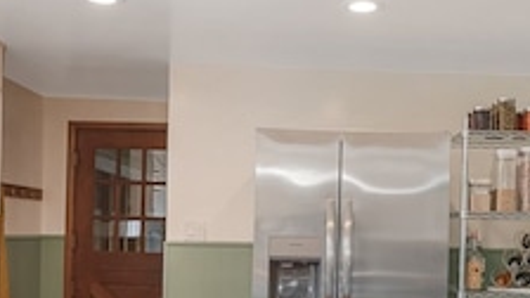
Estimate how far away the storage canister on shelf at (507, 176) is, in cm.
337.3
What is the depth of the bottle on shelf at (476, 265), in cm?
343.7
